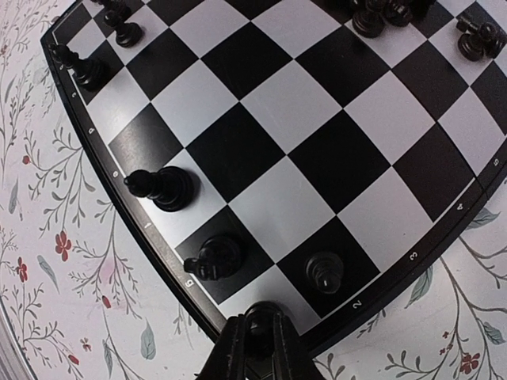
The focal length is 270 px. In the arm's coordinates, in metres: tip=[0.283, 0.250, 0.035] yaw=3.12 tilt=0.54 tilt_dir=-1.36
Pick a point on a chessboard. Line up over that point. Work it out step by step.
Chessboard: at (321, 138)
Going straight down, the gripper lands at: (262, 313)
Gap right in the picture ≈ 0.026 m
Gap up in the picture ≈ 0.074 m
Picture right, in the arm's axes = (cos(yaw), sin(yaw)) = (cos(3.12), sin(3.12)) = (-1.000, 0.022)
Picture up, in the arm's axes = (-sin(yaw), cos(yaw)) = (-0.022, -1.000)
Move = gap right × picture right + gap up × picture up = 0.026 × (-1.000, 0.022) + 0.074 × (-0.022, -1.000) = (-0.028, -0.073) m
New position = tip + move = (0.283, 0.250) + (-0.028, -0.073) = (0.255, 0.177) m
Distance to move = √((-0.028)² + (-0.073)²) = 0.078 m
Lined up before moving (within 0.02 m)? 0.078 ≥ 0.02, so no
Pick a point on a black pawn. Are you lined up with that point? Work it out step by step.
Black pawn: at (168, 186)
Going straight down, the gripper lands at: (262, 313)
Gap right in the picture ≈ -0.034 m
Gap up in the picture ≈ 0.054 m
Picture right, in the arm's axes = (cos(yaw), sin(yaw)) = (cos(3.12), sin(3.12)) = (-1.000, 0.022)
Picture up, in the arm's axes = (-sin(yaw), cos(yaw)) = (-0.022, -1.000)
Move = gap right × picture right + gap up × picture up = -0.034 × (-1.000, 0.022) + 0.054 × (-0.022, -1.000) = (0.033, -0.055) m
New position = tip + move = (0.283, 0.250) + (0.033, -0.055) = (0.316, 0.195) m
Distance to move = √(0.033² + (-0.055)²) = 0.064 m
Lined up (within 0.02 m)? 0.064 ≥ 0.02, so no
